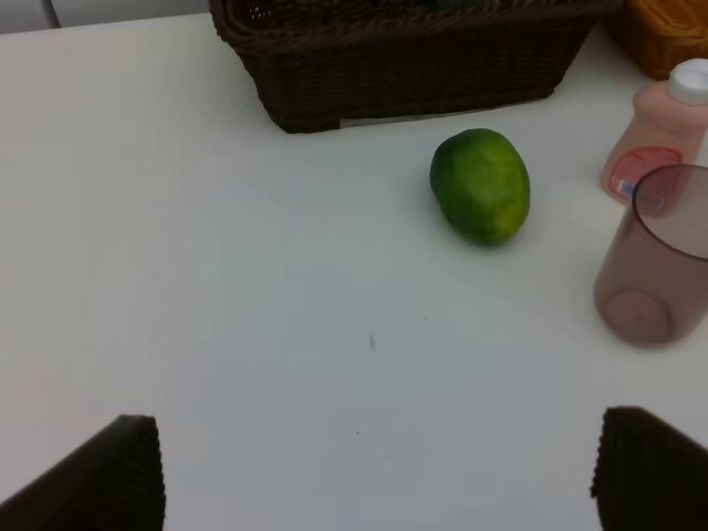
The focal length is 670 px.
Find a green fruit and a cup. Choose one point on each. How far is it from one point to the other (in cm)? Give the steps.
Green fruit: at (481, 185), depth ≈ 43.9 cm
Cup: at (654, 260), depth ≈ 36.4 cm
Offset in the image plane ≈ 9.3 cm
Depth offset = 43.9 − 36.4 = 7.5 cm
Total distance = √(offset in the image plane² + depth offset²) = √(9.3² + 7.5²) = 11.9 cm
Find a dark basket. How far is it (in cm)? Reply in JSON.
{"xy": [409, 55], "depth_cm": 48.1}
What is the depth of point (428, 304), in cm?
44.0
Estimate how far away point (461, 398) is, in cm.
40.0
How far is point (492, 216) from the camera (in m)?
0.44
